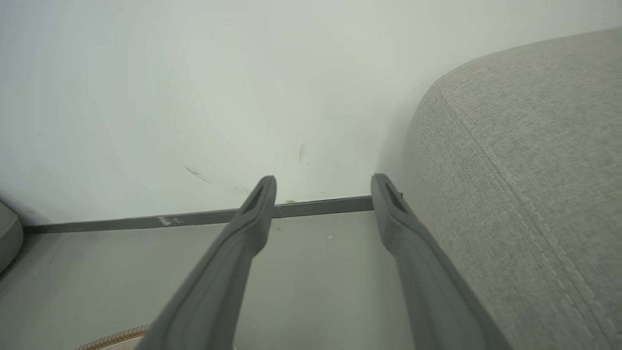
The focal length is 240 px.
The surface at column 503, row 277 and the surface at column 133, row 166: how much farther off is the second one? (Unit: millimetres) 417 mm.
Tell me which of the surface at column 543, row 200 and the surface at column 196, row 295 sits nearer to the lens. The surface at column 196, row 295.
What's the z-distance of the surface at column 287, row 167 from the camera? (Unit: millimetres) 496 mm.
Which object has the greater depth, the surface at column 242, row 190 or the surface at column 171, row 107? The surface at column 242, row 190.
